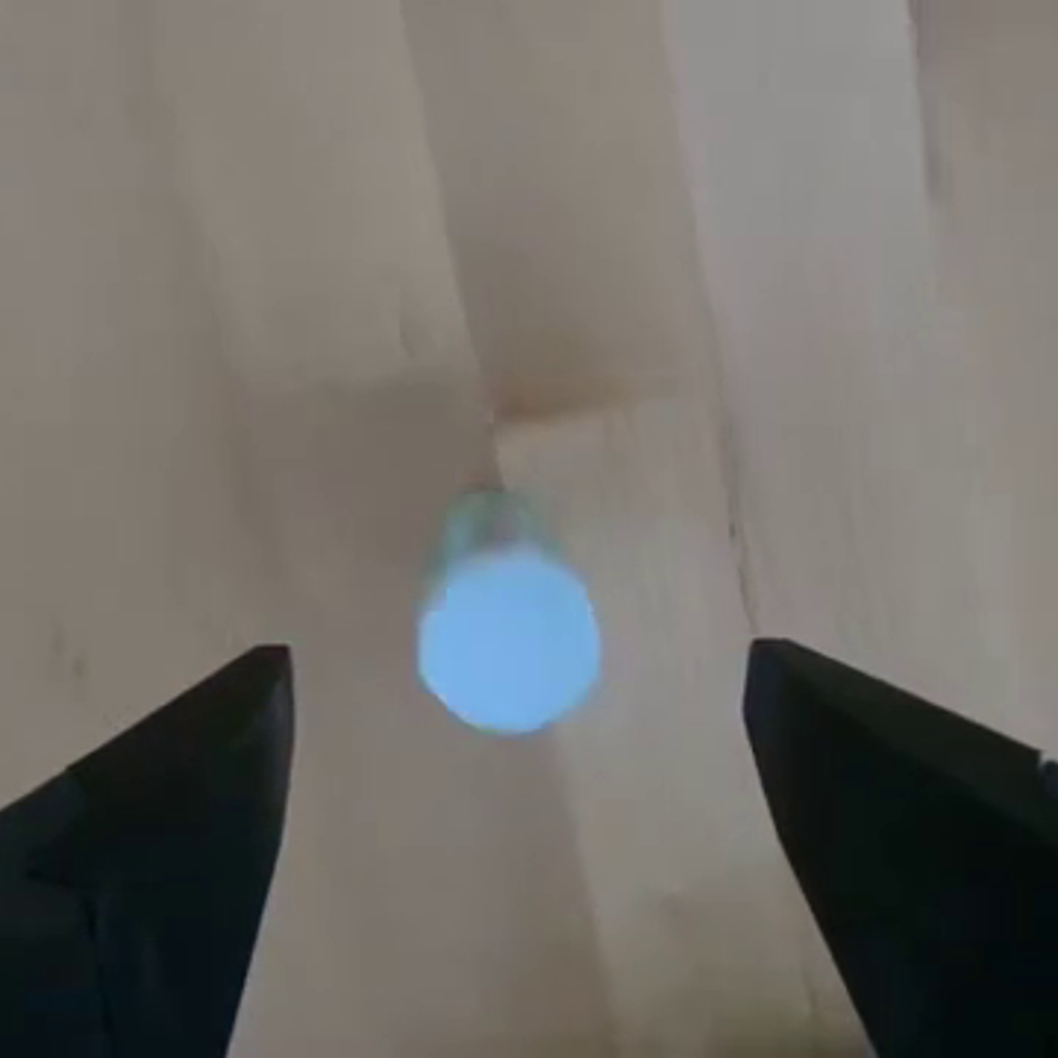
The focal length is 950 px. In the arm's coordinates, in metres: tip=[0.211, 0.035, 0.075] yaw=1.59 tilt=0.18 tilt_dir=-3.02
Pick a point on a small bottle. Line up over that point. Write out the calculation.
Small bottle: pixel (506, 639)
Spot straight below the gripper: (526, 628)
Error right in the picture ~ -0.003 m
Error up in the picture ~ -0.002 m
Picture right, in the arm's axes = (cos(yaw), sin(yaw)) = (cos(1.59), sin(1.59)) = (-0.019, 1.000)
Picture up, in the arm's axes = (-sin(yaw), cos(yaw)) = (-1.000, -0.019)
Move = error right * picture right + error up * picture up = -0.003 * (-0.019, 1.000) + (-0.002) * (-1.000, -0.019) = (0.002, -0.003) m
Target = tip + move = (0.211, 0.035) + (0.002, -0.003) = (0.213, 0.032) m
Distance to move = sqrt(0.002**2 + (-0.003)**2) = 0.004 m
Already lined up (within 0.02 m)? 0.004 < 0.02, so yes
